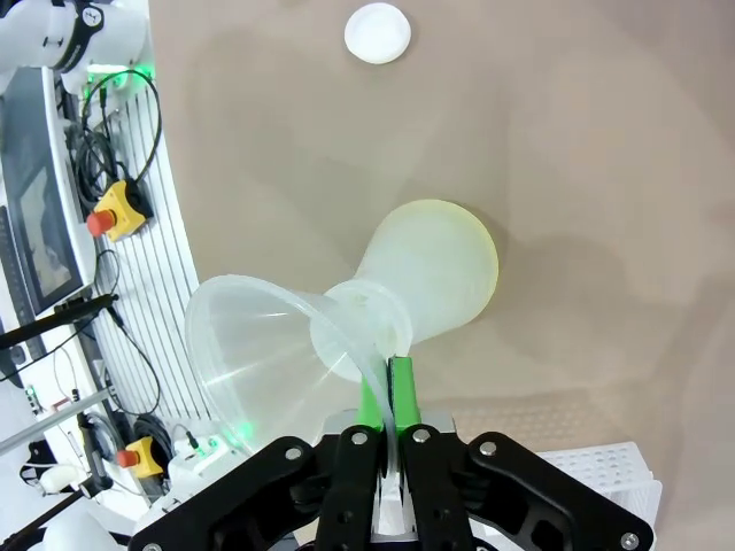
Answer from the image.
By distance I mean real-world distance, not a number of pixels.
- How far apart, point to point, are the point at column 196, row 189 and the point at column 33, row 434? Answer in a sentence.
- The distance of the point at column 196, row 189 from the point at column 33, row 434 is about 647 mm.
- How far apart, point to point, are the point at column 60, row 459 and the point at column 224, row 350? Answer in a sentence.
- The distance of the point at column 60, row 459 from the point at column 224, row 350 is about 1391 mm.
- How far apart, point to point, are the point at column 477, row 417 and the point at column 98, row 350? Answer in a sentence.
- The distance of the point at column 477, row 417 from the point at column 98, row 350 is about 827 mm.
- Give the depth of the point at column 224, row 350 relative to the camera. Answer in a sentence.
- The distance from the camera to the point at column 224, row 350 comes out to 163 mm.
